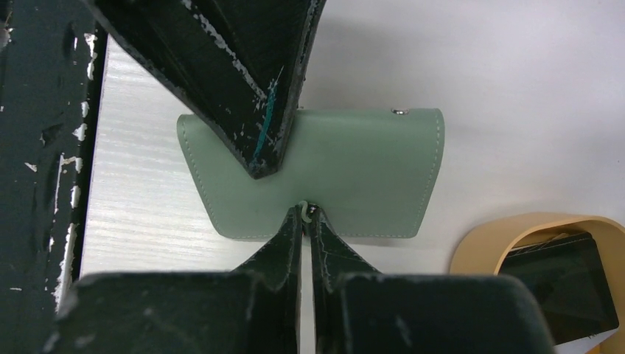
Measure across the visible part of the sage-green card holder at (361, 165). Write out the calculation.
Physical size: about 10.2 cm
Opposite edges: (193, 175), (437, 173)
Size in the image = sqrt((437 - 193)^2 + (175 - 173)^2) = 244 px
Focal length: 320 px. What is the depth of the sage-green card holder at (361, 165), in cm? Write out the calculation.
Depth = focal length * physical size / size in the image = 320 * 10.2 / 244 = 13.4 cm
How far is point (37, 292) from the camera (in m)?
0.16
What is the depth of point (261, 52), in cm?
9.6
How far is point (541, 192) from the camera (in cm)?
21.7
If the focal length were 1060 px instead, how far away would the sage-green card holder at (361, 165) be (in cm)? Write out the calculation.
Depth = focal length * physical size / size in the image = 1060 * 10.2 / 244 = 44.3 cm
